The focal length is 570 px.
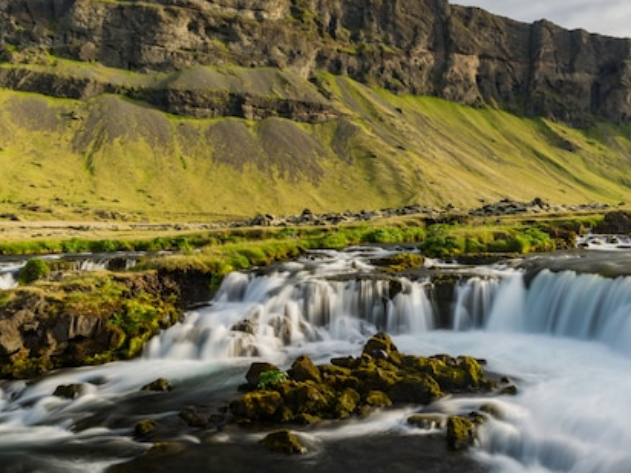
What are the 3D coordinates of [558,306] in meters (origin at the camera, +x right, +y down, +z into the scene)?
(12.21, 3.57, 27.88)

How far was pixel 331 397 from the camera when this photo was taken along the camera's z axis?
18.6 m

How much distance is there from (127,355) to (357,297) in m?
11.2

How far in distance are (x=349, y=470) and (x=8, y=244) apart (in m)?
46.1

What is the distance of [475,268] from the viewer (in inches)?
1370

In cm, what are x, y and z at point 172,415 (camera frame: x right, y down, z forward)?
(-472, 598, 1985)

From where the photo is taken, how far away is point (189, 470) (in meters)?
15.6

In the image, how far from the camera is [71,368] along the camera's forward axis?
981 inches

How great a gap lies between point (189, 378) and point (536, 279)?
1856 cm

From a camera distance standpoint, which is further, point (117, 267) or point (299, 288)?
point (117, 267)

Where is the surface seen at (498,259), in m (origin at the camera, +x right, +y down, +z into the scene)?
(12.23, 1.56, 37.33)

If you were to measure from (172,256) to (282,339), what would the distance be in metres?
11.1

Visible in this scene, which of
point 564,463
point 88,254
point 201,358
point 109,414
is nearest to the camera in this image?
point 564,463

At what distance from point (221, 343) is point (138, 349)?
12.0 ft

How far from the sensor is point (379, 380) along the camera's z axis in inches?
770

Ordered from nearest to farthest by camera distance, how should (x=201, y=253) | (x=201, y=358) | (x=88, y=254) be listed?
(x=201, y=358), (x=201, y=253), (x=88, y=254)

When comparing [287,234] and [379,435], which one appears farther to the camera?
[287,234]

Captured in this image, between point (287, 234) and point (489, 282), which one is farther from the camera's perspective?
point (287, 234)

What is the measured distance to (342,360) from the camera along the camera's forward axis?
21587 mm

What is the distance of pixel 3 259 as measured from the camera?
4702 centimetres

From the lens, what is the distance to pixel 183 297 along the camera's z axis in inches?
1295

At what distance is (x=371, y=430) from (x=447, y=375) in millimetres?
3958

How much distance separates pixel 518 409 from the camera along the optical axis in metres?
17.9
